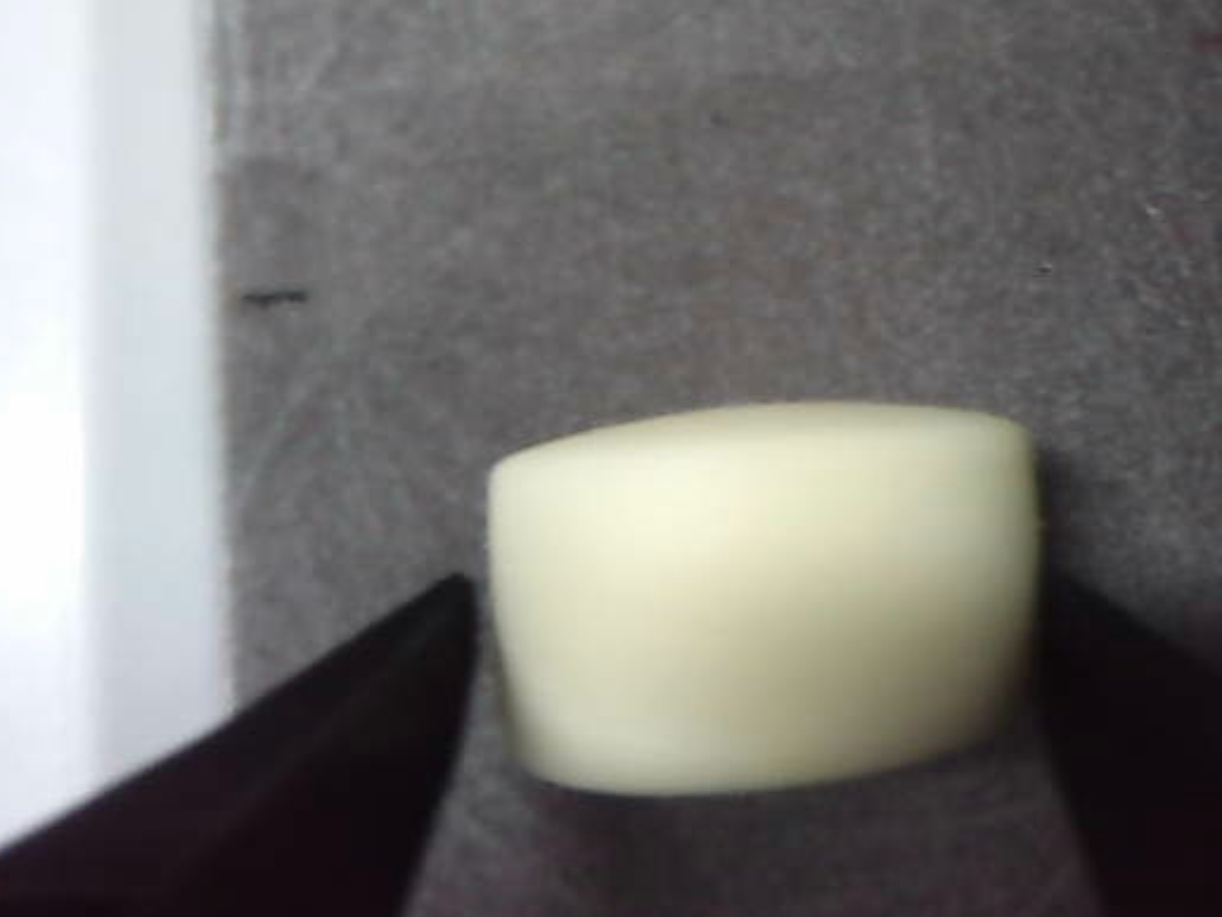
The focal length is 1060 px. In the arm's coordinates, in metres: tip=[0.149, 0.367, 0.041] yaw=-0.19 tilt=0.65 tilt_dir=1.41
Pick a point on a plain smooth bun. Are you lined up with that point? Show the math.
Plain smooth bun: at (766, 595)
Going straight down, the gripper lands at: (757, 608)
Gap right in the picture ≈ 0.001 m
Gap up in the picture ≈ 0.000 m
Picture right, in the arm's axes = (cos(yaw), sin(yaw)) = (cos(-0.19), sin(-0.19)) = (0.982, -0.189)
Picture up, in the arm's axes = (-sin(yaw), cos(yaw)) = (0.189, 0.982)
Move = gap right * picture right + gap up * picture up = 0.001 * (0.982, -0.189) + 0.000 * (0.189, 0.982) = (0.001, 0.000) m
Target = tip + move = (0.149, 0.367) + (0.001, 0.000) = (0.150, 0.367) m
Distance to move = sqrt(0.001^2 + 0.000^2) = 0.001 m
Lined up (within 0.02 m)? 0.001 < 0.02, so yes
